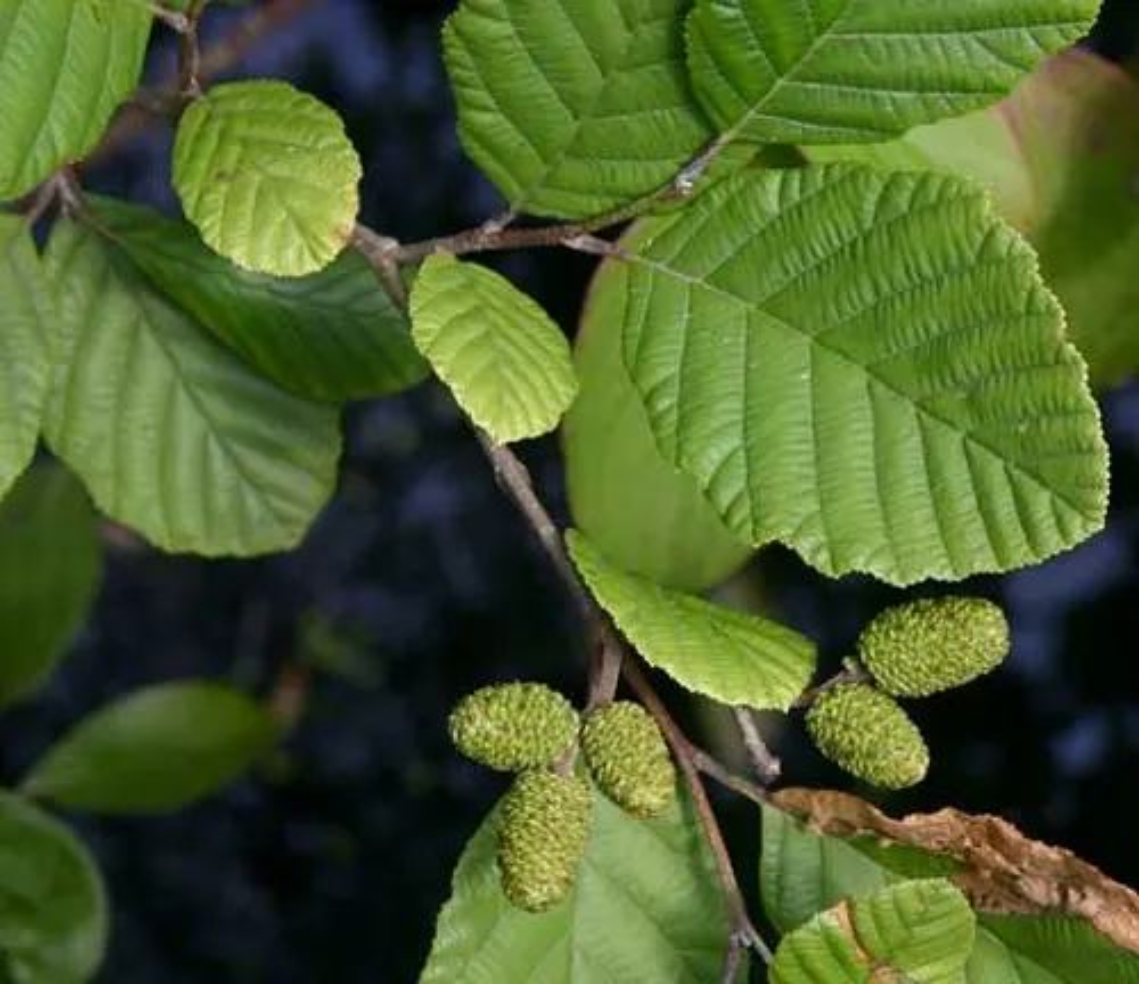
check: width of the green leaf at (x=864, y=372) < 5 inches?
yes
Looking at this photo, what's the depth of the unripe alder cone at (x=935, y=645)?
about 14.2 inches
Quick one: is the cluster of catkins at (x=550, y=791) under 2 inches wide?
yes
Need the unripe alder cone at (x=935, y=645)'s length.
about 0.7 inches
